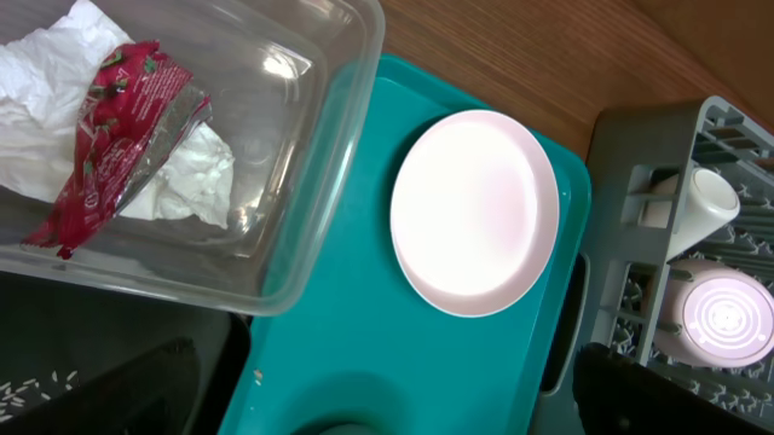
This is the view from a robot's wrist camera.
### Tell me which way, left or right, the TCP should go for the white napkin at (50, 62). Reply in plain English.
It's left for the white napkin at (50, 62).

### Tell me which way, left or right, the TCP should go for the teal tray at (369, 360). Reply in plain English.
It's left for the teal tray at (369, 360).

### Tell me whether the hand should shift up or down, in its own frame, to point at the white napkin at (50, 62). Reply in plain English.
To aim directly at the white napkin at (50, 62), the end effector must shift, in its own frame, up.

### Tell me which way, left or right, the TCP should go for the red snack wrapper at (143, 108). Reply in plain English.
It's left for the red snack wrapper at (143, 108).

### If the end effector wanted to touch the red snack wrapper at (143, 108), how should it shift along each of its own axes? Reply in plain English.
The gripper should go 0.133 m left, 0.033 m up and 0.145 m forward.

